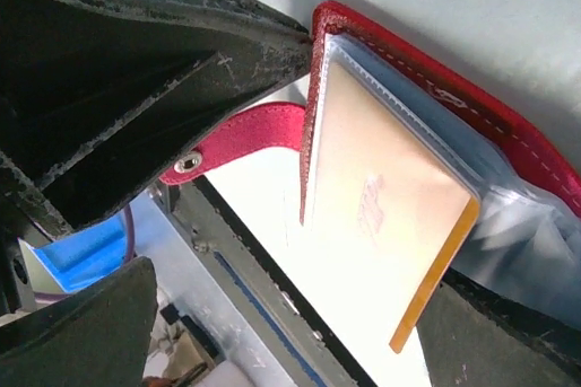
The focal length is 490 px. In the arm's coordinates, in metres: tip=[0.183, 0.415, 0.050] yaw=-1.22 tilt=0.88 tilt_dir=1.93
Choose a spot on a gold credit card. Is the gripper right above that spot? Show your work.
Gold credit card: at (392, 210)
Where the gripper would land: (338, 223)
Offset right in the image ~ 0.021 m
Offset up in the image ~ 0.031 m
Image right, in the arm's axes = (cos(yaw), sin(yaw)) = (cos(-1.22), sin(-1.22)) = (0.344, -0.939)
Image up, in the arm's axes = (-sin(yaw), cos(yaw)) = (0.939, 0.344)
Move = offset right * image right + offset up * image up = 0.021 * (0.344, -0.939) + 0.031 * (0.939, 0.344) = (0.036, -0.009) m
New position = tip + move = (0.183, 0.415) + (0.036, -0.009) = (0.219, 0.406) m
Length of the move = sqrt(0.036**2 + (-0.009)**2) = 0.037 m
Lined up (within 0.02 m)? 0.037 >= 0.02, so no
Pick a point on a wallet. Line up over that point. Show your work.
Wallet: at (272, 125)
Where the gripper would land: (338, 223)
Offset right in the image ~ -0.038 m
Offset up in the image ~ 0.014 m
Image right, in the arm's axes = (cos(yaw), sin(yaw)) = (cos(-1.22), sin(-1.22)) = (0.344, -0.939)
Image up, in the arm's axes = (-sin(yaw), cos(yaw)) = (0.939, 0.344)
Move = offset right * image right + offset up * image up = -0.038 * (0.344, -0.939) + 0.014 * (0.939, 0.344) = (0.000, 0.040) m
New position = tip + move = (0.183, 0.415) + (0.000, 0.040) = (0.183, 0.455) m
Length of the move = sqrt(0.000**2 + 0.040**2) = 0.040 m
Already lined up (within 0.02 m)? 0.040 >= 0.02, so no
